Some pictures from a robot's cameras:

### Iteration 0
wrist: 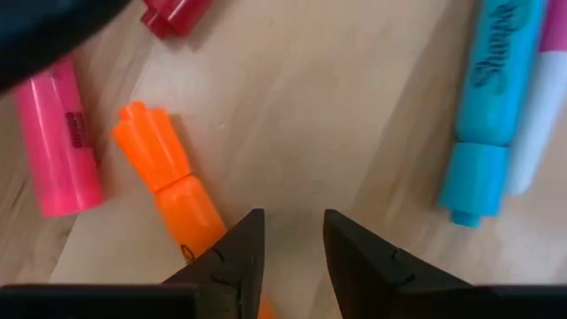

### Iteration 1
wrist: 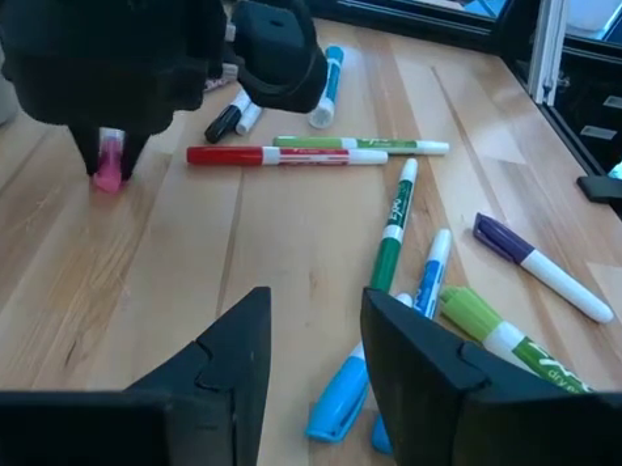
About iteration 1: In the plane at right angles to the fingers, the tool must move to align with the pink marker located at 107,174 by 10.4 cm to the left and 0.8 cm up.
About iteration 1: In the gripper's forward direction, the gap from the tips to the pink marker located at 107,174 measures 13.0 cm.
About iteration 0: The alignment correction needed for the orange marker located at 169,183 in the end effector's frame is 4.4 cm to the left and 1.7 cm up.
